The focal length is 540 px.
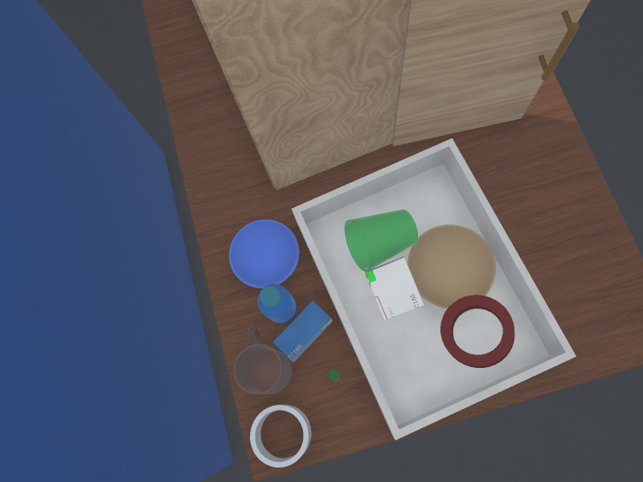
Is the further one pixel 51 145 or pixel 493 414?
pixel 493 414

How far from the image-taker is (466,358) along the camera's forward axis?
0.811 metres

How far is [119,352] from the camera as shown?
43.93 inches

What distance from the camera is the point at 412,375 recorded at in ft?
2.907

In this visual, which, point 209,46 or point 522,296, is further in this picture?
point 209,46

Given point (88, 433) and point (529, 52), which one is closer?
point (529, 52)

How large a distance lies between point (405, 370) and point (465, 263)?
21.1 cm

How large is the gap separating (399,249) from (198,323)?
1112 millimetres

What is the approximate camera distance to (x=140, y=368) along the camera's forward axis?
1199 millimetres

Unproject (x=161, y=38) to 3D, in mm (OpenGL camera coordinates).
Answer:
(-330, 418, -1105)

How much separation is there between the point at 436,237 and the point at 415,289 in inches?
4.70

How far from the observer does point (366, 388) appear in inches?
35.00

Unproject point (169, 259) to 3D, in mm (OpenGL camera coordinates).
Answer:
(-477, -57, -1679)

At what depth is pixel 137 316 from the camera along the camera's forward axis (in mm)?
1278

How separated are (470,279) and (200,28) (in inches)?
29.02

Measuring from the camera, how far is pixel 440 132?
38.77 inches

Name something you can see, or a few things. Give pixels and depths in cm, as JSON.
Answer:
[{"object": "cup", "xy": [379, 237], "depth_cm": 83.9}, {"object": "box", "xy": [394, 288], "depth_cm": 85.6}, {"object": "bottle", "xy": [276, 304], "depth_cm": 81.7}, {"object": "bowl", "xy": [451, 264], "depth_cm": 92.7}]

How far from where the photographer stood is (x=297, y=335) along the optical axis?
34.22 inches
